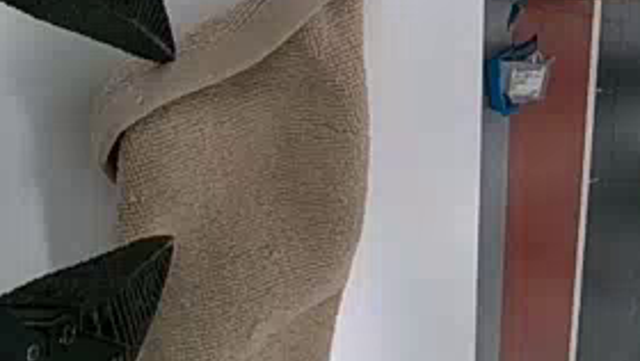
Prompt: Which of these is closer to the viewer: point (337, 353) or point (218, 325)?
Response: point (218, 325)

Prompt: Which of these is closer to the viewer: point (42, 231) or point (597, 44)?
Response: point (42, 231)

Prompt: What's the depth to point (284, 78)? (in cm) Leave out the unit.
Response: 21.7

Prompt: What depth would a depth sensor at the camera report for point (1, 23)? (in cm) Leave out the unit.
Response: 18.8

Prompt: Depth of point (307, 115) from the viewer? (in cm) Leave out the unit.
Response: 22.2

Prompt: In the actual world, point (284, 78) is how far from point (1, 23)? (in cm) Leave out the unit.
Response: 10.8

